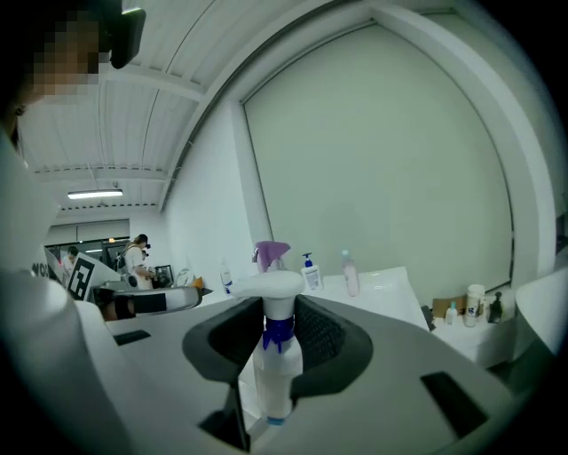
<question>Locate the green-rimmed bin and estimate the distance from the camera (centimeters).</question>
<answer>not in this picture</answer>
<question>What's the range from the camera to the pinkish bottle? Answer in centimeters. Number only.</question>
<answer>43.9</answer>
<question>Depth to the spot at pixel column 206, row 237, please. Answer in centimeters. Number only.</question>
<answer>130.7</answer>
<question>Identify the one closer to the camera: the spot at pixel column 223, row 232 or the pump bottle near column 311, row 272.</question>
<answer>pump bottle near column 311, row 272</answer>
